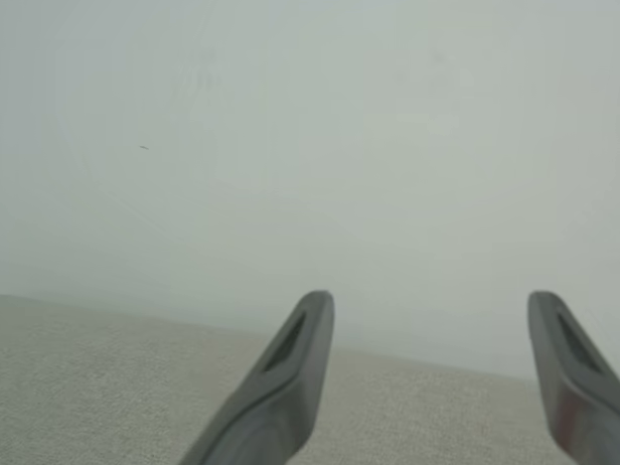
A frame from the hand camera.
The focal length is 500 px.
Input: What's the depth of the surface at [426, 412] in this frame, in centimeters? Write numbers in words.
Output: thirty-eight centimetres
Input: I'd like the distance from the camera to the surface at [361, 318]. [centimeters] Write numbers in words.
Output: sixty-nine centimetres
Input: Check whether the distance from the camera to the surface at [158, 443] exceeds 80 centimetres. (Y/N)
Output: N
